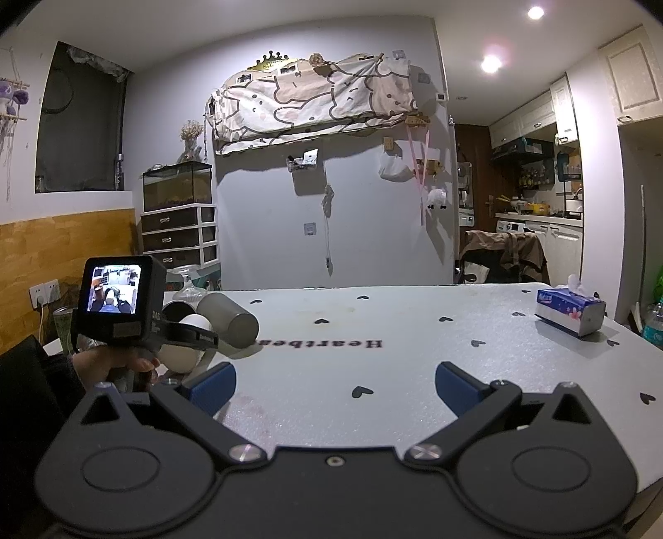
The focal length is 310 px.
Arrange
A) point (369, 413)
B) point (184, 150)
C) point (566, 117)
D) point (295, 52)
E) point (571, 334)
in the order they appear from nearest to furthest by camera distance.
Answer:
point (369, 413) → point (571, 334) → point (295, 52) → point (184, 150) → point (566, 117)

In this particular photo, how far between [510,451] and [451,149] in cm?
145.1

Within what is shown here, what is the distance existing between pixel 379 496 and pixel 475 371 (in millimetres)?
368

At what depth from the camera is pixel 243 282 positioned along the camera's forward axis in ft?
4.906

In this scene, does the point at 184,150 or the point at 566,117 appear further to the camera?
the point at 566,117

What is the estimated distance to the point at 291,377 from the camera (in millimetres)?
387

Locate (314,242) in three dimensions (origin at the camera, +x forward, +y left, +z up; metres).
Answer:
(1.422, 0.112, 0.208)

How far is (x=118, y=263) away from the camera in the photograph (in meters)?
0.243

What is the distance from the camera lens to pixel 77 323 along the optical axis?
22.2 centimetres

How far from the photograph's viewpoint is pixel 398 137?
4.106 ft

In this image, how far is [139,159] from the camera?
1380 millimetres

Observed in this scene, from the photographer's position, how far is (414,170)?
4.219ft

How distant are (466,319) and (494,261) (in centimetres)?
91.6

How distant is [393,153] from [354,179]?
0.702 ft

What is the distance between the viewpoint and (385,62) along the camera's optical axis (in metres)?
1.148

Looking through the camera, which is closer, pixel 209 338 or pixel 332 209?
pixel 209 338

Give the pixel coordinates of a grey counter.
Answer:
(373,373)

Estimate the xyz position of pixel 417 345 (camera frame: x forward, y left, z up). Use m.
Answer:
(0.458, -0.121, -0.089)
